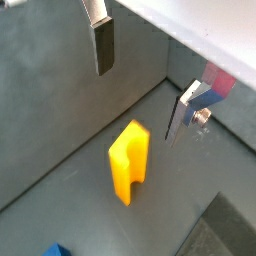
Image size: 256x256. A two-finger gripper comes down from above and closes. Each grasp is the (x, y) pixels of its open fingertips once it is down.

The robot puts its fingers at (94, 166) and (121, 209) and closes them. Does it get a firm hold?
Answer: No

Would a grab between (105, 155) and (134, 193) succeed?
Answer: Yes

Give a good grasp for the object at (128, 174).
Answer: [[109, 139], [151, 176]]

